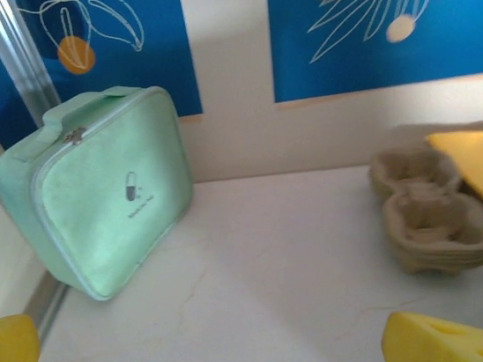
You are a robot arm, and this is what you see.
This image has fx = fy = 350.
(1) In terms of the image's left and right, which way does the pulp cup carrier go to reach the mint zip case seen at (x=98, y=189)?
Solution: Left.
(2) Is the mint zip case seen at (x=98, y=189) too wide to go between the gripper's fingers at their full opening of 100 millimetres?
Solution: Yes.
